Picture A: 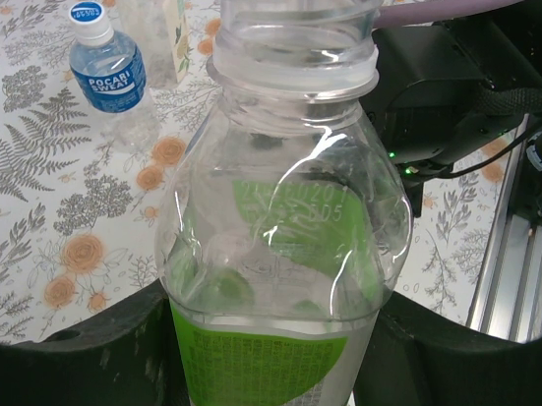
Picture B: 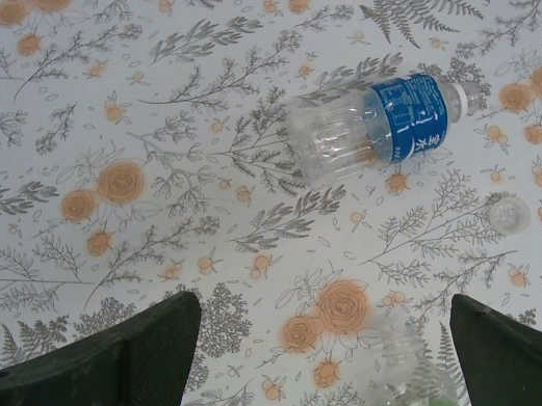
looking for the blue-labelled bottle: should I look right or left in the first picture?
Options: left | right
left
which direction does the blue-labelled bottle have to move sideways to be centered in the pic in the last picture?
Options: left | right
left
